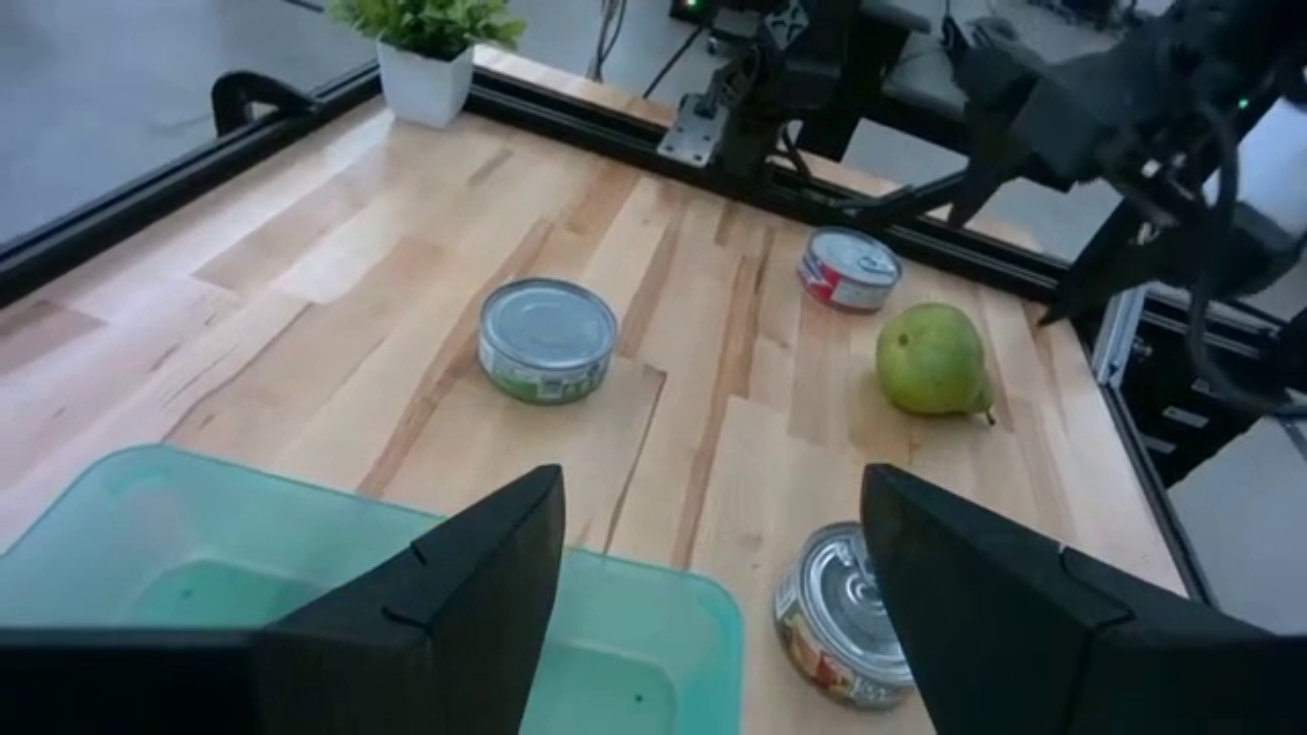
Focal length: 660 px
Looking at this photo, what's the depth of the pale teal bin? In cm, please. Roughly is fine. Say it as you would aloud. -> Twenty-eight centimetres.
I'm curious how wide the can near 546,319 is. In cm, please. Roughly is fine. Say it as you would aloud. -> Eight centimetres.
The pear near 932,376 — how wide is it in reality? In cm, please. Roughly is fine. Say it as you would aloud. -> Seven centimetres.
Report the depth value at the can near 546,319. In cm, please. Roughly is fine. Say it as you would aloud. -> Forty-one centimetres.
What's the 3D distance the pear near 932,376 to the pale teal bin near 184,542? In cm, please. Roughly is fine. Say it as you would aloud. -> Forty-three centimetres.
